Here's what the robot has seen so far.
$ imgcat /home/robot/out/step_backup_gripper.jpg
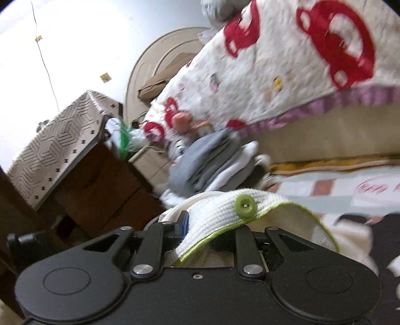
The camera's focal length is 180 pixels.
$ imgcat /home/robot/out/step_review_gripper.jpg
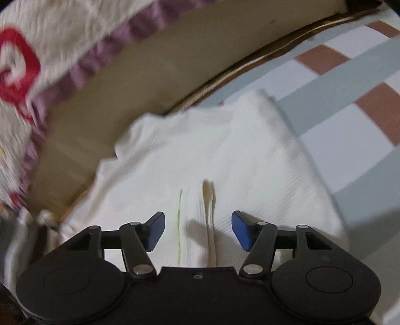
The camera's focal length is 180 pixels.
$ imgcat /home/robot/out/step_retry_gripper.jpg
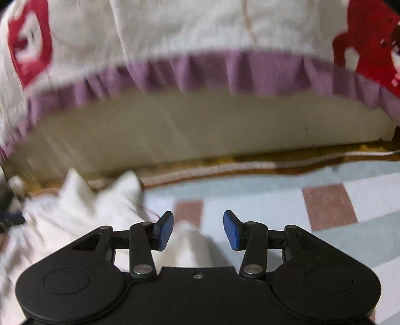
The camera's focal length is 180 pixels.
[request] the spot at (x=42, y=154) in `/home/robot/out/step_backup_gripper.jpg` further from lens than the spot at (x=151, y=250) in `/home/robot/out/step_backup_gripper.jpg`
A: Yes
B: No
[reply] A
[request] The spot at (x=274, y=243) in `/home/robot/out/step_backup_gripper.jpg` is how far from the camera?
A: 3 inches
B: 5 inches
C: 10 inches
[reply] A
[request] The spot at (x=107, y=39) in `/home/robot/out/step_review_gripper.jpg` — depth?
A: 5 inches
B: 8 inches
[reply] B
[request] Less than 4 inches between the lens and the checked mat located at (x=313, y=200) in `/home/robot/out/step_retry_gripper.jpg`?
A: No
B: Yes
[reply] A
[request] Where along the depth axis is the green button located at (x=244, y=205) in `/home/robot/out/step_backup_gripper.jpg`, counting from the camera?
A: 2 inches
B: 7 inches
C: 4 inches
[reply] C
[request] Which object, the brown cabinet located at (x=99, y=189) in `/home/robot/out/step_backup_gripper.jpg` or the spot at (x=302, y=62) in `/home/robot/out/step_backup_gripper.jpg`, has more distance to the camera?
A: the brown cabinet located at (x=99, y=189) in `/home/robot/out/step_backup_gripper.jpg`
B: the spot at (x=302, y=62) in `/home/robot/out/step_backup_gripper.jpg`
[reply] A
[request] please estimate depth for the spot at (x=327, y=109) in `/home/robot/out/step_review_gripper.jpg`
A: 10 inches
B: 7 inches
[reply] B
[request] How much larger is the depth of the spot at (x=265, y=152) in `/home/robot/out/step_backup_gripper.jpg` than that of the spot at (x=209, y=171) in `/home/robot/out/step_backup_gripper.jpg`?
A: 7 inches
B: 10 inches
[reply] A
